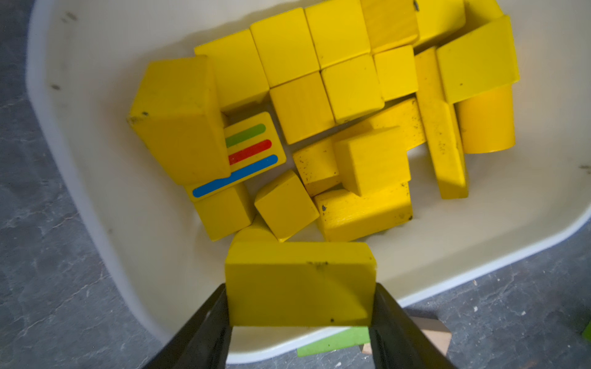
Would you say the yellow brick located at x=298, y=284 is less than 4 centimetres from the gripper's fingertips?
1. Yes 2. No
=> 1.
